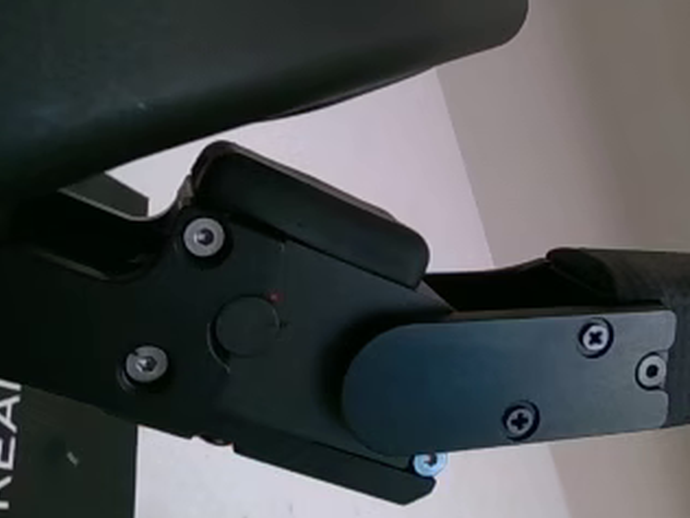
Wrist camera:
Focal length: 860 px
Ranking pixel (x=260, y=398) and pixel (x=616, y=145) by depth, the farther comes out as pixel (x=616, y=145).
The picture puts pixel (x=308, y=359) at a depth of 7.9 cm.
The vector from pixel (x=667, y=488) to pixel (x=254, y=508) has a length of 33.6 cm.
